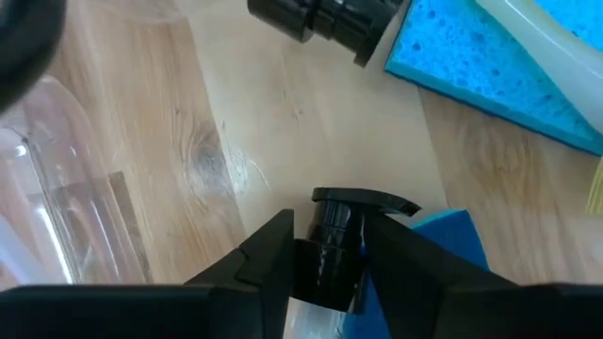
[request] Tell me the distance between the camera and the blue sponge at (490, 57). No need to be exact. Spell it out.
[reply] Eleven centimetres.
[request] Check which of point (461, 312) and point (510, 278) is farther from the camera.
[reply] Point (510, 278).
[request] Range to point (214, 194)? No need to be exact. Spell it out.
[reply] Thirteen centimetres.
